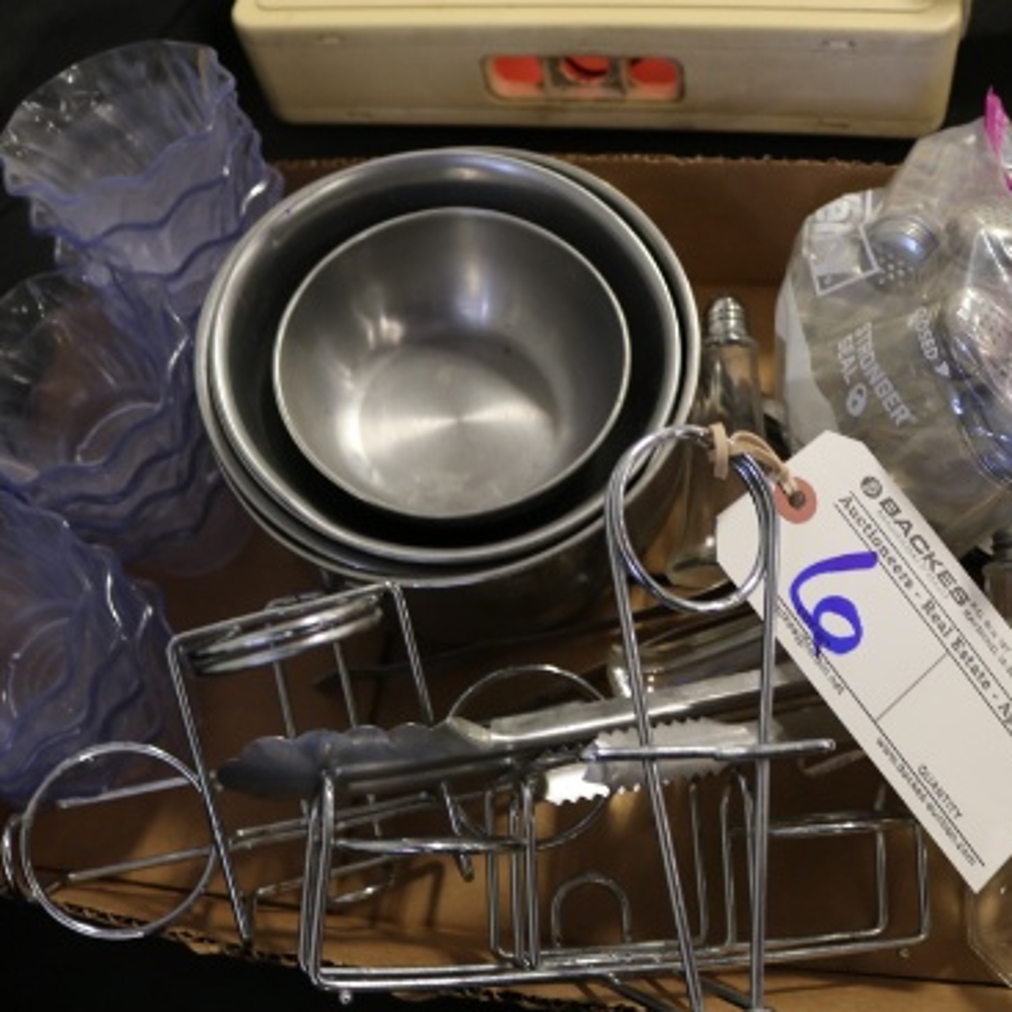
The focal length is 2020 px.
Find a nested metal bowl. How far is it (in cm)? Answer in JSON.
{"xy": [332, 227], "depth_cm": 80.7}
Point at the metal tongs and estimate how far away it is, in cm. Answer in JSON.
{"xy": [472, 743], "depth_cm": 63.7}
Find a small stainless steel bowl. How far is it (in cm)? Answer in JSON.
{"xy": [450, 365], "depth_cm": 84.3}
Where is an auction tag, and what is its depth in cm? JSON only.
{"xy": [911, 660], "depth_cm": 68.5}
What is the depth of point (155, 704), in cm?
78.2
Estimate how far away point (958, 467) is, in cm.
72.3
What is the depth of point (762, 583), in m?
0.663
